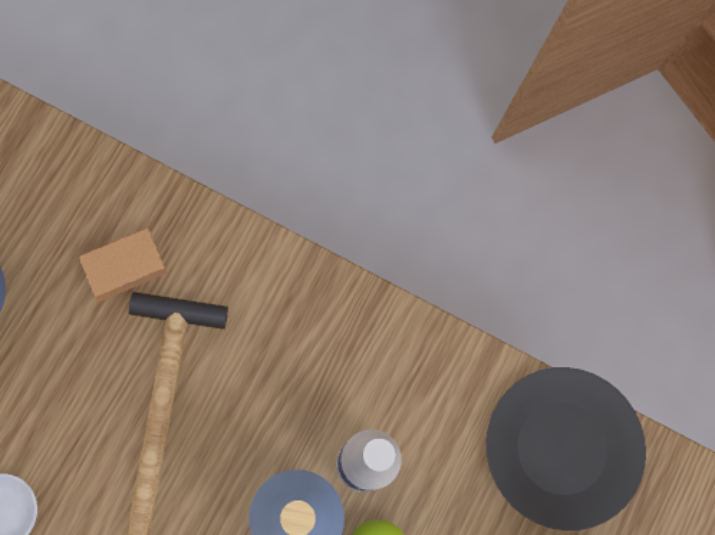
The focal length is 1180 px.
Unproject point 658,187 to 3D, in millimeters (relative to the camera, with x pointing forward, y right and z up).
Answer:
(2128, 540, 145)

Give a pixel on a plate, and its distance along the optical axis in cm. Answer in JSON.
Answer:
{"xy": [566, 449], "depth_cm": 134.9}

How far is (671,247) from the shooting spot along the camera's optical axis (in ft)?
6.912

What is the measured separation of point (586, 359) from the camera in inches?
80.95

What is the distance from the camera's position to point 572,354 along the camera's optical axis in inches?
80.95

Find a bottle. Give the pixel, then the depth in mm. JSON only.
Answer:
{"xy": [296, 518], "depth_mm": 1015}

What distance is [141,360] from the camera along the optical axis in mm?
1343

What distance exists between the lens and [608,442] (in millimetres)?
1353

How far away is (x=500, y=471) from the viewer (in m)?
1.327

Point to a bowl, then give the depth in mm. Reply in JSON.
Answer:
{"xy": [0, 511], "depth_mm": 1296}

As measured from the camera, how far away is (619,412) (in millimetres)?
1350

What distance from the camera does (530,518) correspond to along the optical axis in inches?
51.74
